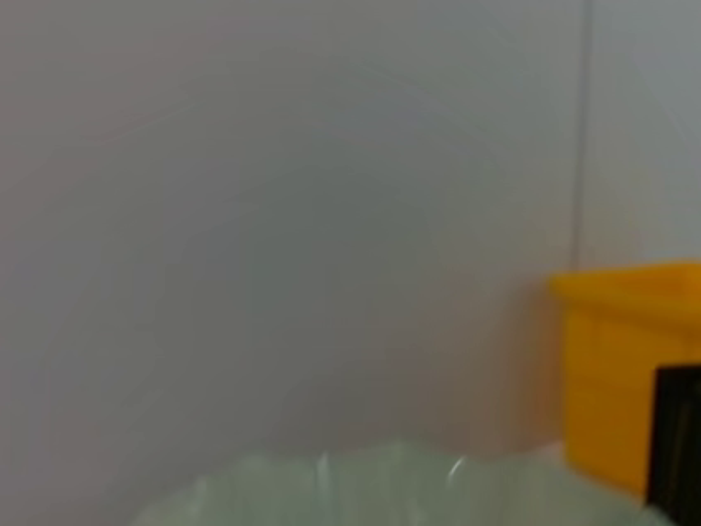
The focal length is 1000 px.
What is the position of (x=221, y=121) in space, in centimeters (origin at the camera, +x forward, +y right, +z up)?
(46.5, -5.9, 6.5)

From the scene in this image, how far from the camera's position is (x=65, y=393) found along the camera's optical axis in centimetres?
44.1

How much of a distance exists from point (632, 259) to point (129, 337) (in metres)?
0.370

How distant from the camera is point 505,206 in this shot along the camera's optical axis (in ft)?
1.944

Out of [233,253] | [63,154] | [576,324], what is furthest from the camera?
[576,324]

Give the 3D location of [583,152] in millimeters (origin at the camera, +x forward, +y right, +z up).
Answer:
(631, 148, 70)

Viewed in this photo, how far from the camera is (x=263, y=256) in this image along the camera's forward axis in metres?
0.490

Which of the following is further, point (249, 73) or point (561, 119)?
point (561, 119)

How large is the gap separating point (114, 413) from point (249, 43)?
0.585 ft

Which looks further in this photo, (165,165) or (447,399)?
(447,399)

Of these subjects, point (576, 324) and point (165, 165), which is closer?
point (165, 165)

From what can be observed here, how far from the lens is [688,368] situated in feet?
1.445

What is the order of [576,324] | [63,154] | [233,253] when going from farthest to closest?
[576,324] → [233,253] → [63,154]

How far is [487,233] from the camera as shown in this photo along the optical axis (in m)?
0.586

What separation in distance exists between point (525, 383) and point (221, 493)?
26.1 centimetres

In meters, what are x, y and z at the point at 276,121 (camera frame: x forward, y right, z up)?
(0.482, -0.035, 0.068)

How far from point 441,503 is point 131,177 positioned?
7.88 inches

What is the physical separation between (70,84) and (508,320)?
0.303 meters

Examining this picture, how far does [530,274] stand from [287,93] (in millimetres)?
213

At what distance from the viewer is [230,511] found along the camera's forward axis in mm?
421

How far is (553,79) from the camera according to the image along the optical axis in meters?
0.603

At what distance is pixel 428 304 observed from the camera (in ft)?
1.850

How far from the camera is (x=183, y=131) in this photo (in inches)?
17.89
